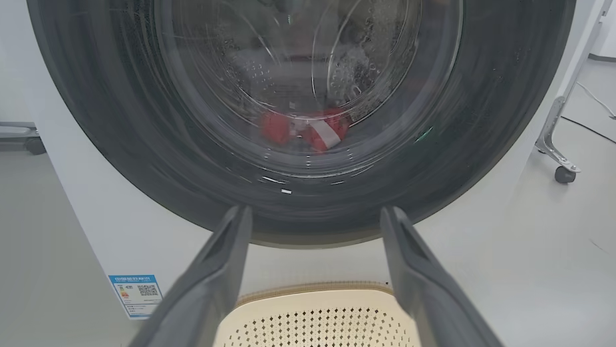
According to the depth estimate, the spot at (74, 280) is 23.3 inches from the camera.
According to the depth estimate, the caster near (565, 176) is 36.4 inches from the camera.
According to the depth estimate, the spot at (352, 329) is 18.3 inches from the camera.
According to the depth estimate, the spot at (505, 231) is 29.3 inches from the camera.
